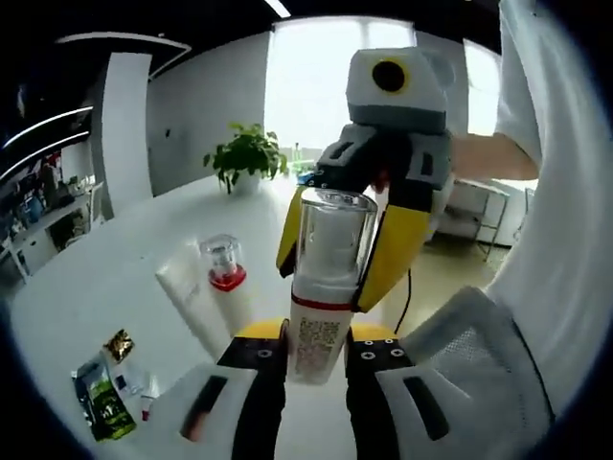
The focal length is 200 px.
the spot at [250, 163] to the red collar located at [225, 276] straight line = 28.3 inches.
closer: the white tube located at [191, 308] or the potted plant located at [247, 158] = The white tube.
camera depth of the red collar located at [225, 276] = 7.9 inches.
depth separation the spot at [442, 289] to the spot at [165, 91] = 28.2 inches.
camera depth of the spot at [334, 115] = 79.5 inches.
the spot at [384, 287] depth from viewpoint = 2.9 inches.
the spot at [250, 163] depth value = 32.1 inches.
